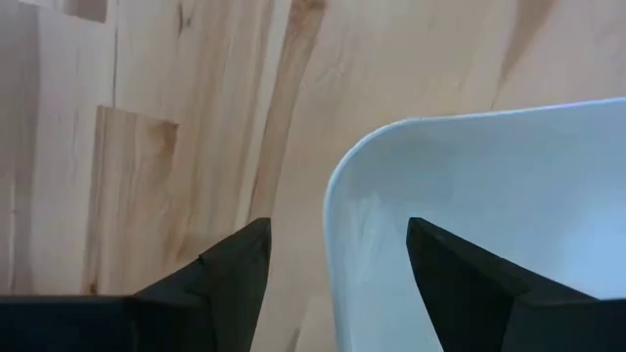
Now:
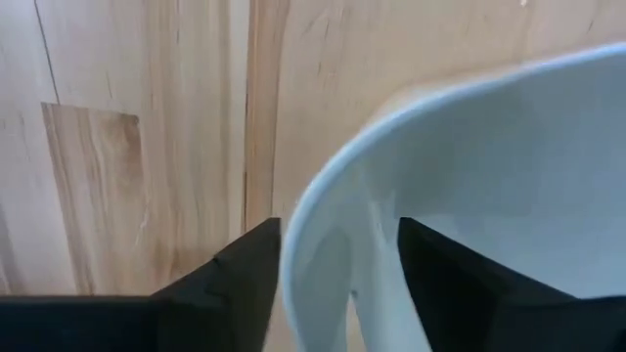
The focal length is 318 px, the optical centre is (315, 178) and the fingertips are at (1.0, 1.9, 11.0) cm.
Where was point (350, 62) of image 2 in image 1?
[345, 106]
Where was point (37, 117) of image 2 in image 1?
[91, 118]
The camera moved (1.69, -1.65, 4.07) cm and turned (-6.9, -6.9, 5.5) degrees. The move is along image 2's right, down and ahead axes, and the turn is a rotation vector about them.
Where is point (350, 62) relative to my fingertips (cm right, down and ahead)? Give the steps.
In image 1: (345, 106)
Lens distortion: small
Corrected for the turn = (345, 106) rotated by (6.9, 6.9, -5.5) degrees = (377, 58)
Shift in x = 377 - 350 = 27 px
Pixels from centre = 377 - 315 = 62 px
Depth = (focal length * move right - pixels from centre * move ahead) / shift = (318 * 1.69 - 62 * 4.07) / 27 = (537.42 - 252.34) / 27 = 285.08 / 27 = 10.6 cm
Right of the camera = (x - centre x) * depth / focal length = (350 - 315) * 10.6 / 318 = 1.2 cm
Down from the camera = (y - centre y) * depth / focal length = (62 - 178) * 10.6 / 318 = -3.9 cm
Offset = (right, down, depth) - fingertips = (1.2, -3.9, 10.6) - (1.0, 1.9, 11.0) = (0.2, -5.8, -0.4) cm
Between the fingers? no
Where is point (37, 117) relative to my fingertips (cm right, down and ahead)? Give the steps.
In image 1: (91, 118)
Lens distortion: small
Corrected for the turn = (91, 118) rotated by (6.9, 6.9, -5.5) degrees = (133, 103)
Shift in x = 133 - 37 = 96 px
Pixels from centre = 133 - 315 = -182 px
Depth = (focal length * move right - pixels from centre * move ahead) / shift = (318 * 1.69 - (-182) * 4.07) / 96 = (537.42 - (-740.74)) / 96 = 1278.16 / 96 = 13.3 cm
Right of the camera ~ -11.8 cm
Down from the camera ~ -2.6 cm
Offset = (right, down, depth) - fingertips = (-11.8, -2.6, 13.3) - (1.0, 1.9, 11.0) = (-12.8, -4.5, 2.3) cm
Between the fingers? no
